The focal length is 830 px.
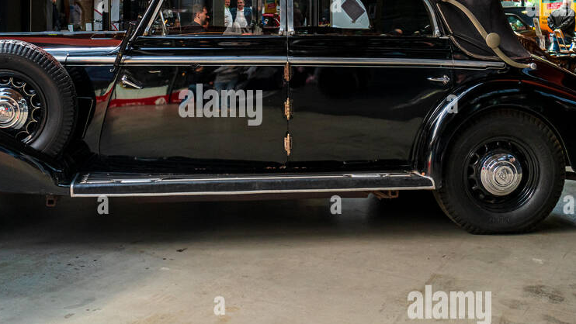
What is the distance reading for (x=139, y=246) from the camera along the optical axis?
4.98 metres

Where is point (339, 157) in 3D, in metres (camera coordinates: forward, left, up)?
(5.22, -0.32, 0.03)

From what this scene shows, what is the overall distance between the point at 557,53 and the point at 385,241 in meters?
5.45

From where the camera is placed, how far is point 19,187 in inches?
183

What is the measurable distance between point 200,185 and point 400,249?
1.26 m

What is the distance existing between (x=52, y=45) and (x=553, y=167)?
10.6 ft

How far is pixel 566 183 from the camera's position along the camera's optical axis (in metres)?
7.50

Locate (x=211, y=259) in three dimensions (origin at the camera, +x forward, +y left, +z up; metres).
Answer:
(4.74, 0.44, -0.56)

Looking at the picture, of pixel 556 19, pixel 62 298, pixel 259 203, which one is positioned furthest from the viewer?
pixel 556 19

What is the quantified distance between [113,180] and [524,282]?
2.34 metres

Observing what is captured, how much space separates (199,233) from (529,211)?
208 centimetres

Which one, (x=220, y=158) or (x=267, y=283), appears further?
(x=220, y=158)

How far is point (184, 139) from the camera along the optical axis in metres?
5.06

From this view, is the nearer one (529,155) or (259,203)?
(529,155)

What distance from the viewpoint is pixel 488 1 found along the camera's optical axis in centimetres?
555

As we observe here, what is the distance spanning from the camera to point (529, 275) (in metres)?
4.54

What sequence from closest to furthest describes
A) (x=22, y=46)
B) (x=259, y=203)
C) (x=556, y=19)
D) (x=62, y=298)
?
(x=62, y=298) → (x=22, y=46) → (x=259, y=203) → (x=556, y=19)

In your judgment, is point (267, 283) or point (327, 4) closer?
point (267, 283)

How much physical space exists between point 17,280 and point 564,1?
25.0 feet

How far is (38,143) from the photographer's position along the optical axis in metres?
4.81

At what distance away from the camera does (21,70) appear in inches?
188

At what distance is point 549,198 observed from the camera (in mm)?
5333

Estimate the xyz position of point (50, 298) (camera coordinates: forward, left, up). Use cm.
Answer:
(396, 114, -66)
